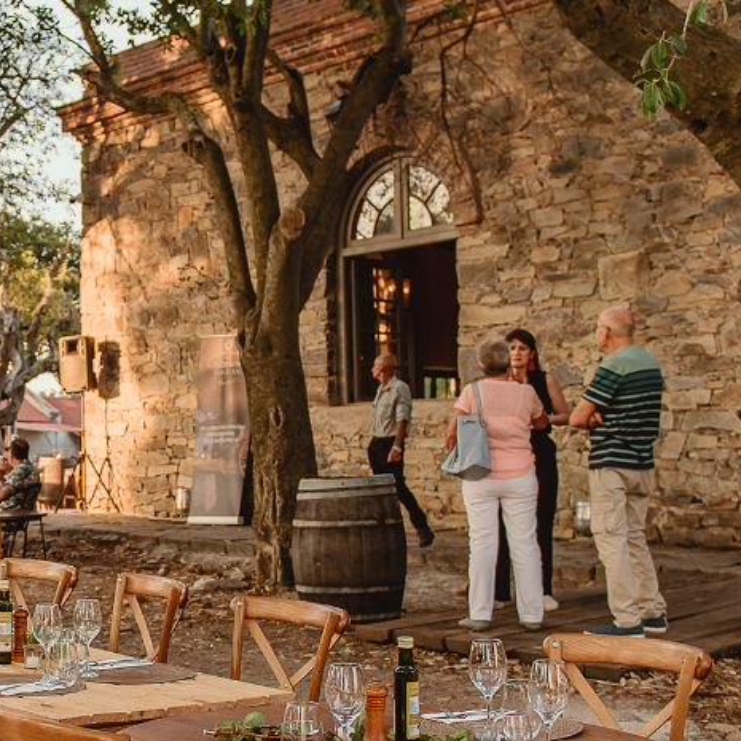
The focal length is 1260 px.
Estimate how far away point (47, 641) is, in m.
3.24
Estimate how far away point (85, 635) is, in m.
3.31
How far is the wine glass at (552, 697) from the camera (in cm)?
241.8
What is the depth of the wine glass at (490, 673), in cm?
257.4
